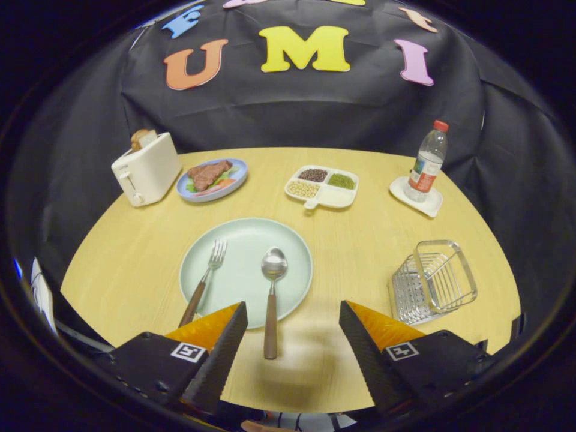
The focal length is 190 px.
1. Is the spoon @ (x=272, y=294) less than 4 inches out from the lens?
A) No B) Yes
A) No
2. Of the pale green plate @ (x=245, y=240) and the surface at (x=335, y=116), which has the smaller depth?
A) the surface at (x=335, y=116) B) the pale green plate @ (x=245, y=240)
B) the pale green plate @ (x=245, y=240)
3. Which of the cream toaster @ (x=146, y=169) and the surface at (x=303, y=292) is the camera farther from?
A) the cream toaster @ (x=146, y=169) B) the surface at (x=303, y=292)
A) the cream toaster @ (x=146, y=169)
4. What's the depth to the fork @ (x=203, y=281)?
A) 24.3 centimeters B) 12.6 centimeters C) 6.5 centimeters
A) 24.3 centimeters
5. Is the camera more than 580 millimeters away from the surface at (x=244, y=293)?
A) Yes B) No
B) No
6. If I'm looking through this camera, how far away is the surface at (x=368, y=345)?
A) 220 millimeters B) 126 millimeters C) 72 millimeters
C) 72 millimeters
